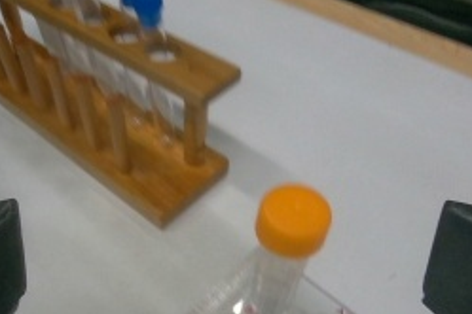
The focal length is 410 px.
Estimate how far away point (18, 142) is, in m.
0.311
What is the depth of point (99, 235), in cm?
25.8
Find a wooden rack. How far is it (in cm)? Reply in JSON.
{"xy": [158, 173], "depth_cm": 27.3}
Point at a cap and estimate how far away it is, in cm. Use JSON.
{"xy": [294, 216], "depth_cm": 11.8}
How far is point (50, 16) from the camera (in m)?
0.269
